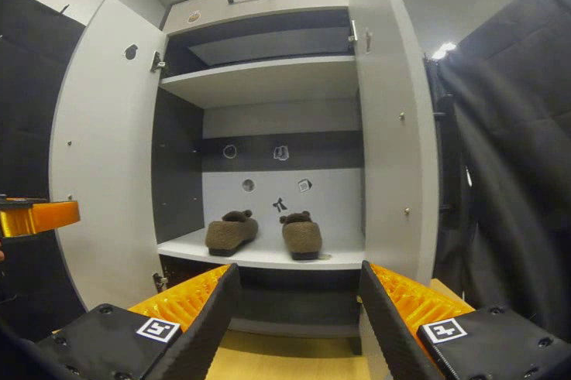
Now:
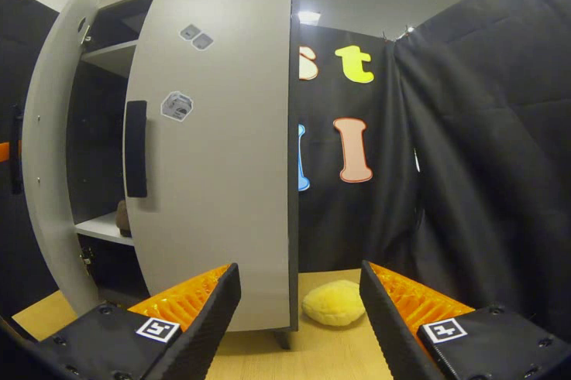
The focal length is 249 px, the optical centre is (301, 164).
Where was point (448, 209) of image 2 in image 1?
[501, 220]
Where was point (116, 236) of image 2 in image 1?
[203, 255]
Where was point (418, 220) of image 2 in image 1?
[472, 232]
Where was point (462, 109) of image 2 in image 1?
[507, 124]
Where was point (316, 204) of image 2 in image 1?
hidden
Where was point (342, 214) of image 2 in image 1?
hidden
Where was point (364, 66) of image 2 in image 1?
hidden
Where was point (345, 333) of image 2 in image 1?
hidden
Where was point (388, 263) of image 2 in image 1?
[445, 277]
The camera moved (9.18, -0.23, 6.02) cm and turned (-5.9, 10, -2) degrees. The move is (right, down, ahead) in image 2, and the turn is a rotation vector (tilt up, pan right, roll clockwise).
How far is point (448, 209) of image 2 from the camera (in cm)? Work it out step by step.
In image 1: (501, 220)
Lens distortion: too large to triangulate
Depth by eye ≈ 88.1 cm
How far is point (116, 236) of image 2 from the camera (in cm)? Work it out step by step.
In image 1: (203, 255)
Lens distortion: too large to triangulate
Depth by eye ≈ 38.5 cm
